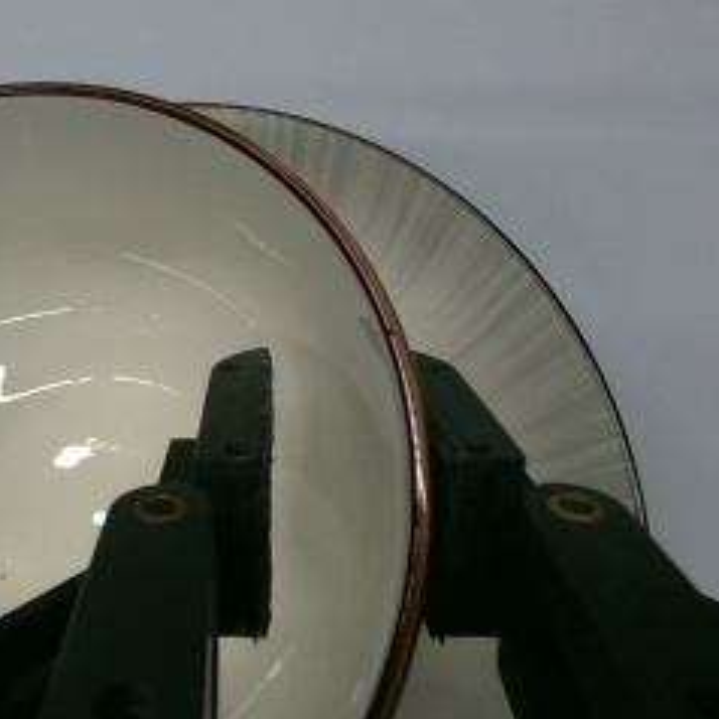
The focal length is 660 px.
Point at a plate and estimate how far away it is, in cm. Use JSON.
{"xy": [499, 303], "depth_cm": 12.7}
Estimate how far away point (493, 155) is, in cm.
16.3
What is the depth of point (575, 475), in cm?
11.5
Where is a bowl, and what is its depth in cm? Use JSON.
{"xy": [10, 376], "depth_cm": 14.0}
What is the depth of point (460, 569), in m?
0.075
